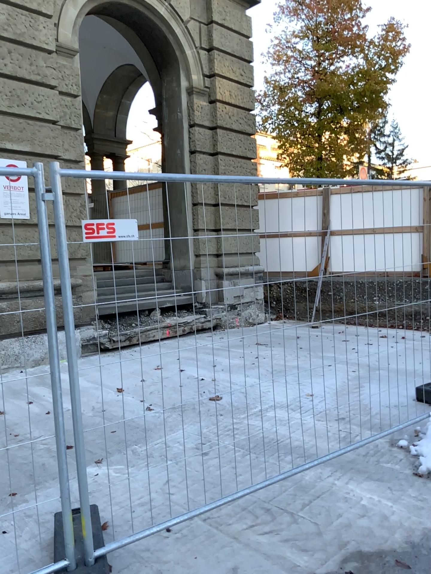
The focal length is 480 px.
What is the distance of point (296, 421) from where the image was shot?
13.4ft

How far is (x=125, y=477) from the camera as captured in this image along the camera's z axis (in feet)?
10.8

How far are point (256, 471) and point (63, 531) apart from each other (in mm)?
1516

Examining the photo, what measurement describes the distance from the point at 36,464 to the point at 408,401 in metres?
3.19

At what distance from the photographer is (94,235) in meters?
2.21

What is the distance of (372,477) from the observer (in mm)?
3107

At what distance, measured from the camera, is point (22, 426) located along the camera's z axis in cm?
438

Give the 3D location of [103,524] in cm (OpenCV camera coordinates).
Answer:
(-64, 140, 272)

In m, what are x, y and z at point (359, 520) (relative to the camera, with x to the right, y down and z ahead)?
(0.81, 1.34, 2.65)

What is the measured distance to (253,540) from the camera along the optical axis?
252 centimetres

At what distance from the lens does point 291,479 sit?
3145 millimetres

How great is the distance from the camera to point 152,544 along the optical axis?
2.50 meters

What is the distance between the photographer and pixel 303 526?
2.62 m

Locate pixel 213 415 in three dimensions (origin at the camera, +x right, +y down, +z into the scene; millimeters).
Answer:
(-12, 1220, 4324)
